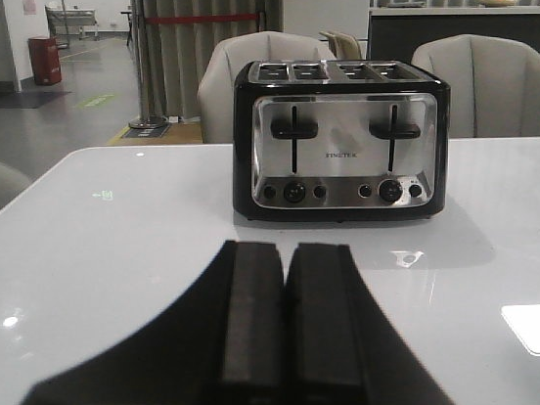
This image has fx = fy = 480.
Question: Depth check: is the toaster seen at 337,138 in front of the surface at 290,41 from the camera's point of view? Yes or no?
Answer: yes

Question: Check if the surface at 35,273 is closer to camera than the surface at 265,338. Yes or no?
Answer: no

Question: What depth does the camera see the surface at 443,89 at? Measure in centimeters. No need to be exact. Use a full sentence.
Answer: The z-distance from the camera to the surface at 443,89 is 54 centimeters.

Question: What's the z-distance of the surface at 434,358 from the camera? Measure in centimeters. No need to be exact. Use a full sentence.
Answer: From the viewpoint of this photo, the surface at 434,358 is 38 centimeters away.

Question: Looking at this photo, what's the depth of the surface at 0,209? Measure in centimeters. No need to be exact. Use a full sentence.
Answer: The z-distance from the camera to the surface at 0,209 is 69 centimeters.

Question: Please tell me the depth of the surface at 164,276 as seen from the camera. Measure in centimeters. No need to be exact. Use a full sentence.
Answer: Along the camera's viewing axis, the surface at 164,276 is 50 centimeters out.

Question: Distance from the surface at 290,41 to the toaster seen at 337,138? Measure in centimeters. No need to be exact. Use a full sentence.
Answer: The distance from the toaster seen at 337,138 to the surface at 290,41 is 115 centimeters.

